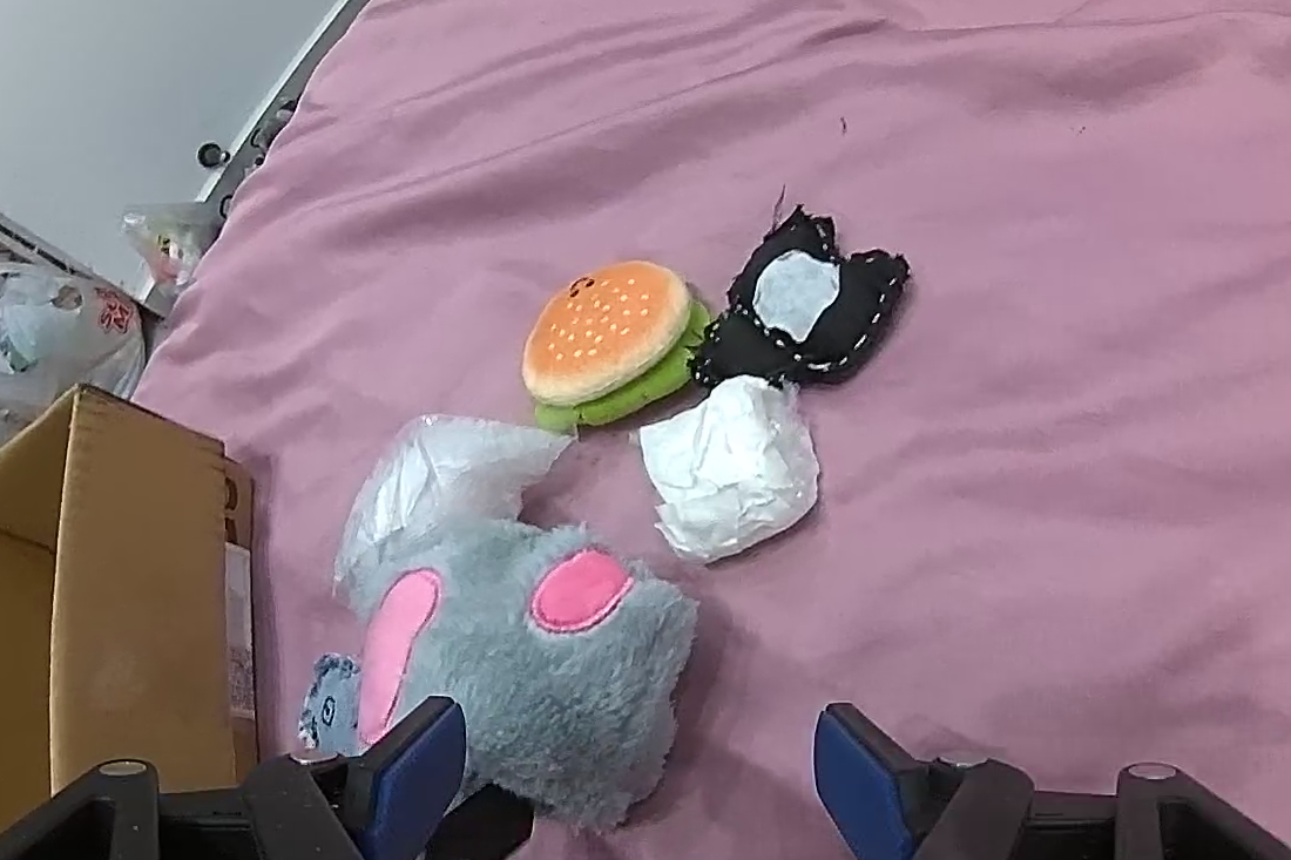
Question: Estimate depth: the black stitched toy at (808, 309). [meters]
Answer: It's roughly 0.241 m from the lens.

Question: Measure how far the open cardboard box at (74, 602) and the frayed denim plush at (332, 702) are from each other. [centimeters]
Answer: It comes to 9.7 cm.

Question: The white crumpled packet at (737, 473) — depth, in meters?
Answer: 0.214 m, roughly.

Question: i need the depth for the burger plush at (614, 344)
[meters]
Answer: That's 0.257 m.

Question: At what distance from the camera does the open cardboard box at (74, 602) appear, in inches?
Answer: Close to 9.8 in.

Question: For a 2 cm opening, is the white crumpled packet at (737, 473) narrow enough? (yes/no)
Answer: no

